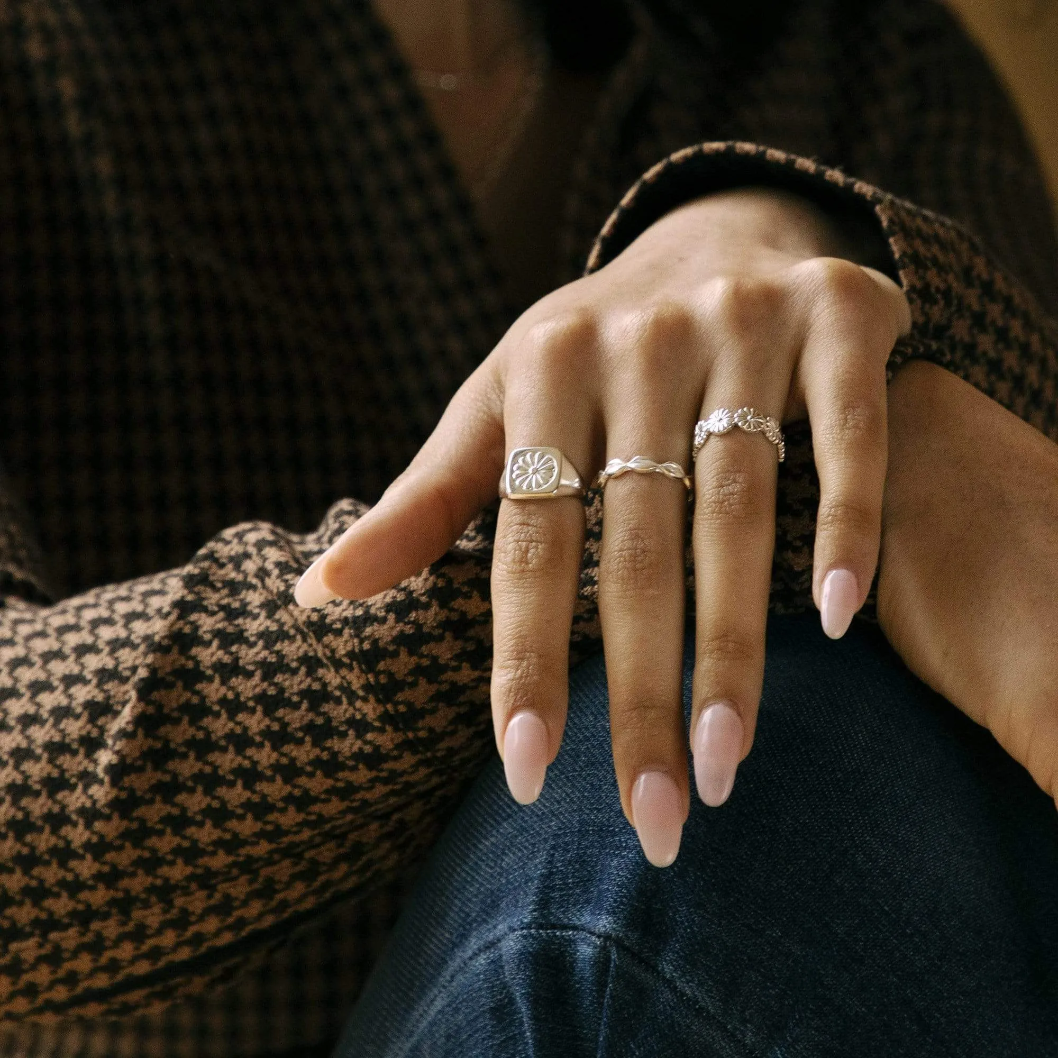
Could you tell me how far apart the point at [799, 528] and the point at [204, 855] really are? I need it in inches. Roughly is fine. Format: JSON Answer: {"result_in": 6}
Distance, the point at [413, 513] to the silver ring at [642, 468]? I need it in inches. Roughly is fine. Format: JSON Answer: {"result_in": 2}
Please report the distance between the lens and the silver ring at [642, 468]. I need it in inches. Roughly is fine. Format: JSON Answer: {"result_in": 14}
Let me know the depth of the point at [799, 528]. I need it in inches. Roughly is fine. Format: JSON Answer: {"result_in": 14}
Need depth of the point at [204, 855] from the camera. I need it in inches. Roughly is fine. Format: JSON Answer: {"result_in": 14}
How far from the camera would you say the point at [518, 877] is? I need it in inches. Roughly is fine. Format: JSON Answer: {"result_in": 13}
